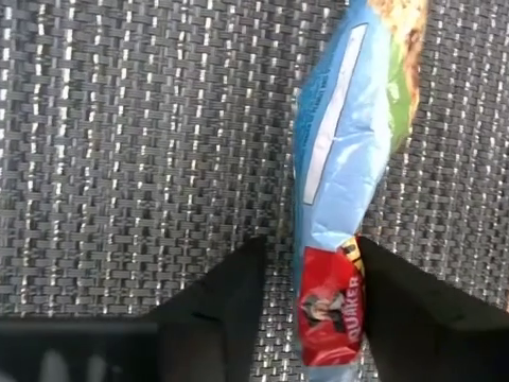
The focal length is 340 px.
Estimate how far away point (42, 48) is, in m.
0.090
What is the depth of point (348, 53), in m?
0.075
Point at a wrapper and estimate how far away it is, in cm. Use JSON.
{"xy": [358, 97], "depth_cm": 7.6}
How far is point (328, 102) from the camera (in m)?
0.076
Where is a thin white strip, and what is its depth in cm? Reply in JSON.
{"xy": [333, 111], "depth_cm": 7.6}
